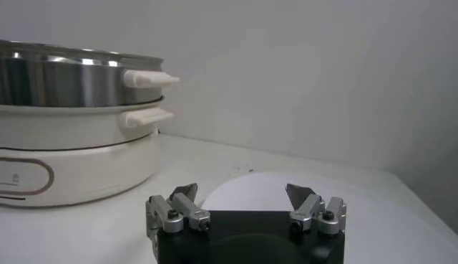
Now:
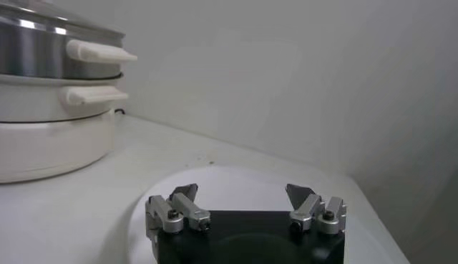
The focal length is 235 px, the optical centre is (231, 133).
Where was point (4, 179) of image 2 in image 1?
[78, 201]
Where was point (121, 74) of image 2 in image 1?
[162, 96]
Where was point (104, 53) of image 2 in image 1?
[154, 78]
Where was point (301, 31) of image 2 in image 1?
[324, 34]
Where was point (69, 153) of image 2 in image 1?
[127, 172]
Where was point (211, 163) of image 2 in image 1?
[250, 171]
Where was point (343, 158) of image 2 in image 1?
[382, 155]
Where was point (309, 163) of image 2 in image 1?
[347, 164]
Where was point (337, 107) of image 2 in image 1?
[369, 104]
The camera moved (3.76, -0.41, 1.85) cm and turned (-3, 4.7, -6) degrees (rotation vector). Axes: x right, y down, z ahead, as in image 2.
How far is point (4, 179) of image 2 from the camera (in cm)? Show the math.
Same point in image 1: (78, 201)
Lens distortion: small
Without the rotation = (78, 201) rotated by (3, -4.7, 6) degrees = (45, 173)
Parallax in x = 45 - 4 = 41 px
Pixels from centre = 45 - 231 = -186 px
Depth = (focal length * move right - pixels from centre * move ahead) / parallax = (235 * 3.76 - (-186) * 1.85) / 41 = (883.6 - (-344.1)) / 41 = 1227.7 / 41 = 29.9 cm
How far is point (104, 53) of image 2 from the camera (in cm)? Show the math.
Same point in image 1: (154, 78)
Lens distortion: small
Without the rotation = (154, 78) rotated by (3, -4.7, 6) degrees = (138, 54)
Parallax in x = 138 - 104 = 34 px
Pixels from centre = 138 - 231 = -93 px
Depth = (focal length * move right - pixels from centre * move ahead) / parallax = (235 * 3.76 - (-93) * 1.85) / 34 = (883.6 - (-172.05)) / 34 = 1055.65 / 34 = 31.0 cm
